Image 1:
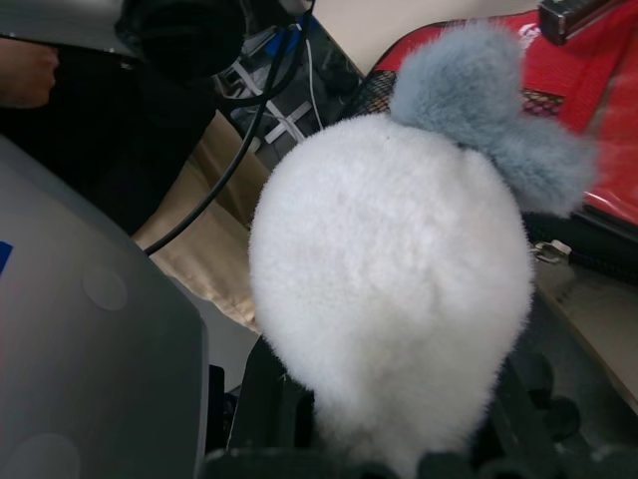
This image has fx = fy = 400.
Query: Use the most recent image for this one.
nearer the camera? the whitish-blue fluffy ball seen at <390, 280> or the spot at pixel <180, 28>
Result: whitish-blue fluffy ball seen at <390, 280>
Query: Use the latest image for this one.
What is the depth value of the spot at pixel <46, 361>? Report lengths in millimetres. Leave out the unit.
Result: 123
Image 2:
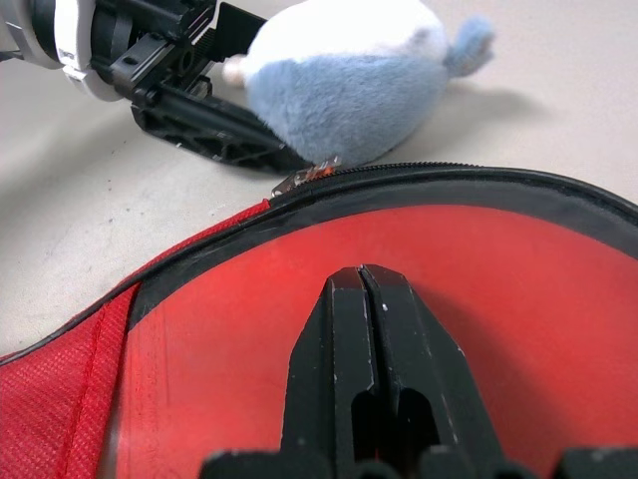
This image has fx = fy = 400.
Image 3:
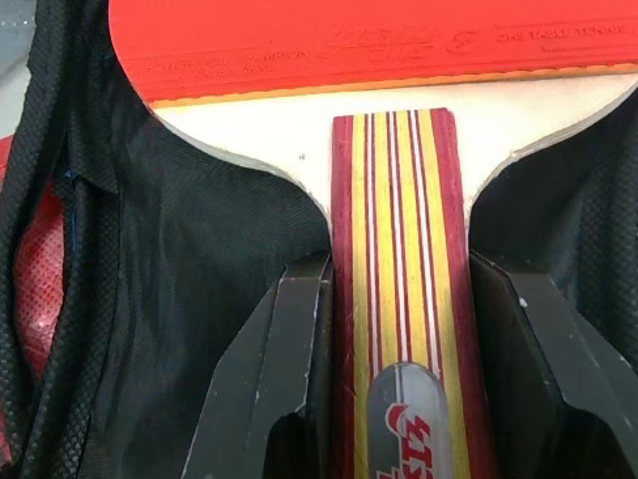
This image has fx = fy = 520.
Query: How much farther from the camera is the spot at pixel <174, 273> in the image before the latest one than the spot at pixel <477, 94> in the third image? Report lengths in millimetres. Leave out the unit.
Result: 25
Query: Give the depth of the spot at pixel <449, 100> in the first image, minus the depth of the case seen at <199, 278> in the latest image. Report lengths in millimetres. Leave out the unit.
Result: -60
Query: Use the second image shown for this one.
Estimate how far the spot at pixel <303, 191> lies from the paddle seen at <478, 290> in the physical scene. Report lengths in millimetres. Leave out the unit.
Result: 62
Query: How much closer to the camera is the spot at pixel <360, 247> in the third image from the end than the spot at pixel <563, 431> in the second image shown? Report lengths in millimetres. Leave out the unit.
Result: 26
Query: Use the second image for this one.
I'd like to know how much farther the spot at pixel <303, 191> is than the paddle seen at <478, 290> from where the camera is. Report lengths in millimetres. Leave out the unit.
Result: 27
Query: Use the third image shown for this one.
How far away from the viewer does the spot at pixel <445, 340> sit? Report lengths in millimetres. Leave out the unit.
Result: 83
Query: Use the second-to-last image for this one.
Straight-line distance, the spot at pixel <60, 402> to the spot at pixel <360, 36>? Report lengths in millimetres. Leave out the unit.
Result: 146
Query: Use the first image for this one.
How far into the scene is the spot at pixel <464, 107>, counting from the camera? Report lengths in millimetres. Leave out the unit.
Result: 61
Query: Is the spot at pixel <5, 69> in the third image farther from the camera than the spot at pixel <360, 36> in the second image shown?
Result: yes
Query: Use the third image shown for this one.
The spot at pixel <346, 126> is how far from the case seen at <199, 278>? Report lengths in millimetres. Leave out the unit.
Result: 50
